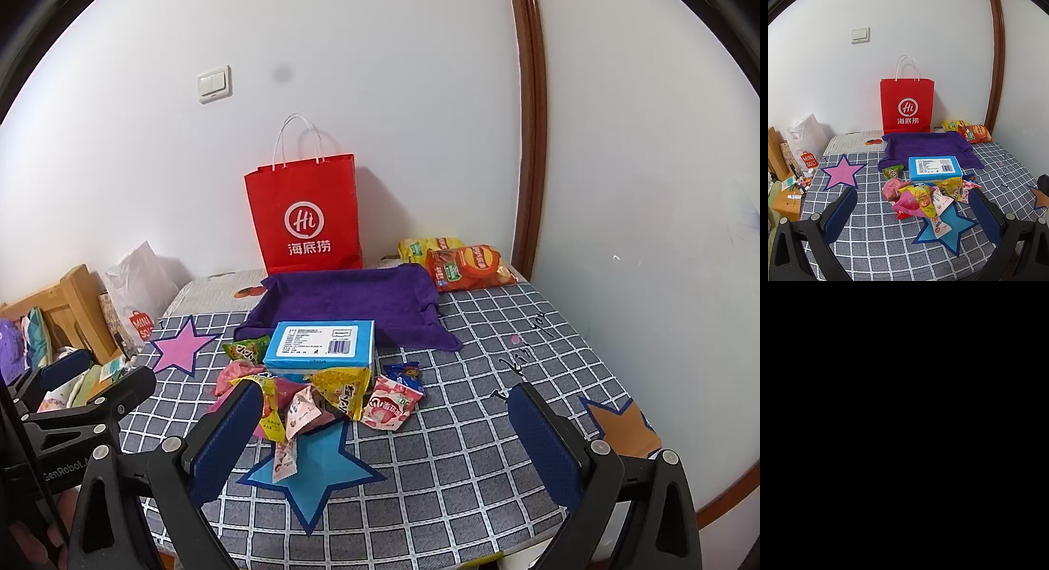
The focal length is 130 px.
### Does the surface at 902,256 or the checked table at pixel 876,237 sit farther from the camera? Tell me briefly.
The checked table at pixel 876,237, it's more distant.

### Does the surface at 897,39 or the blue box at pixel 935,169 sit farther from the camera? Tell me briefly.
The surface at 897,39, it's more distant.

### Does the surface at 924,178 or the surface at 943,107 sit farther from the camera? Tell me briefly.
The surface at 943,107, it's more distant.

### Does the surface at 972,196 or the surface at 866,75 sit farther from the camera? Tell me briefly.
The surface at 866,75, it's more distant.

